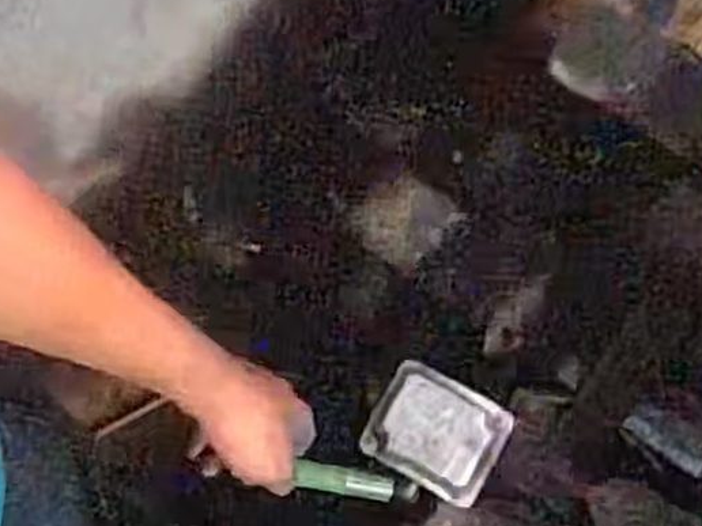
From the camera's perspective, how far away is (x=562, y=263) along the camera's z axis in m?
1.22

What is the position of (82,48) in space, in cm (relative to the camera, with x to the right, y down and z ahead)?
(-28.7, -23.0, 110.5)

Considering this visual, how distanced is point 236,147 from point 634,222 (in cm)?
49.7

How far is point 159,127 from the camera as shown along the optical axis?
1.32 metres

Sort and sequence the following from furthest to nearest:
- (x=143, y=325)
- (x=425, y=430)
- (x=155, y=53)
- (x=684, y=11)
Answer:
(x=684, y=11), (x=155, y=53), (x=425, y=430), (x=143, y=325)

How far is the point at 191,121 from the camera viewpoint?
52.18 inches

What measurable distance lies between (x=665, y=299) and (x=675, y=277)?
0.03 meters

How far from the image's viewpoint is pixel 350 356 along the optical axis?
129.2 centimetres

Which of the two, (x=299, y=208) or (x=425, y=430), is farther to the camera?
(x=299, y=208)

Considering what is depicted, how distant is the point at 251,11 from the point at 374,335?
44.6 centimetres

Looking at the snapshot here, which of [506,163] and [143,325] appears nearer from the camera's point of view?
[143,325]

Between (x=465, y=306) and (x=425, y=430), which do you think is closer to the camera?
(x=425, y=430)

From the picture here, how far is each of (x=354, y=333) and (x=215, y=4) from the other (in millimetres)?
439

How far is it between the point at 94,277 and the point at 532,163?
0.85m

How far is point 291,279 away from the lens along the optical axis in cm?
132.0

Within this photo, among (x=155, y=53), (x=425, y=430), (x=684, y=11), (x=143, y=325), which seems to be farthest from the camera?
(x=684, y=11)

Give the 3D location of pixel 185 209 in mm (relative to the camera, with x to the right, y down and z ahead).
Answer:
(-214, -69, 1340)

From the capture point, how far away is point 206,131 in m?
1.33

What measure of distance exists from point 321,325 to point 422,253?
0.15m

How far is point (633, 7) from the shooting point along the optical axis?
149.6 centimetres

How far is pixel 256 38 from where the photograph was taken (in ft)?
4.38

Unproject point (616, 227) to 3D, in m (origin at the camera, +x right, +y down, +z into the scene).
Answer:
(0.302, -0.040, 1.198)

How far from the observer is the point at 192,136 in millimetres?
1328
